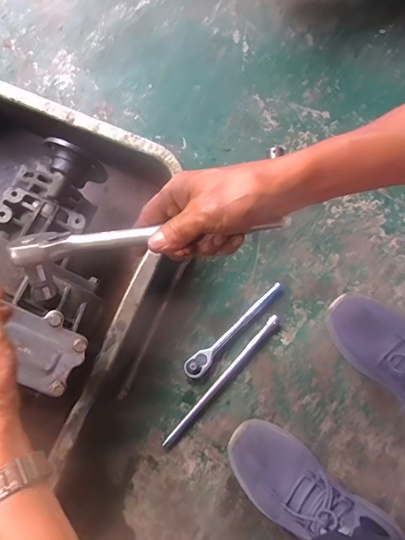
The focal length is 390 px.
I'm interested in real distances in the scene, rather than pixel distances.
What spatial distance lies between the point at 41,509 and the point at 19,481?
0.024 m

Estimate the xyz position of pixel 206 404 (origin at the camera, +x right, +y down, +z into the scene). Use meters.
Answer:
(0.003, 0.199, 0.601)

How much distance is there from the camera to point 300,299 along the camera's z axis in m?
0.634

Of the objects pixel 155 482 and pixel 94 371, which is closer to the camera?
pixel 94 371

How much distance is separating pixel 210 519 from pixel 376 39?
0.835 meters

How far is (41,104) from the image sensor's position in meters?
0.533

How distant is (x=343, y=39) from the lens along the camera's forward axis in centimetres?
71.1

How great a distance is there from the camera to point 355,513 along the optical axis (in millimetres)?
500

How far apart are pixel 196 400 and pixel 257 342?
127mm

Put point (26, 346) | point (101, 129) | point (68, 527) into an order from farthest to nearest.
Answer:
point (101, 129) → point (26, 346) → point (68, 527)

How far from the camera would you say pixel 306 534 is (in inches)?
20.54

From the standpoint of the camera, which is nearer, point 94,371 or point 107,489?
point 94,371

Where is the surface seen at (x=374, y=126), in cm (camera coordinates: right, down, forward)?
(12.7, -10.7, 29.5)

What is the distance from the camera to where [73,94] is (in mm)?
665

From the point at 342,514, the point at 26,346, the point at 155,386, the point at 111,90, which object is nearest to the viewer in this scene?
the point at 26,346

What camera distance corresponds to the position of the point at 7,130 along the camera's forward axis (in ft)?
1.971

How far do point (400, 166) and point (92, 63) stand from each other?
583 millimetres

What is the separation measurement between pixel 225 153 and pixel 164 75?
18.5 centimetres

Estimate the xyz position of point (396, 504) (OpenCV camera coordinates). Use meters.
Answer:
(0.267, 0.324, 0.588)

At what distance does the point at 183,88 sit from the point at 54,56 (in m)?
0.243

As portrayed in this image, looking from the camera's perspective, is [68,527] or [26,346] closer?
[68,527]

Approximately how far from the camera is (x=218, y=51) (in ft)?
2.275

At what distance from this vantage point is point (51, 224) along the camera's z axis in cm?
49.7
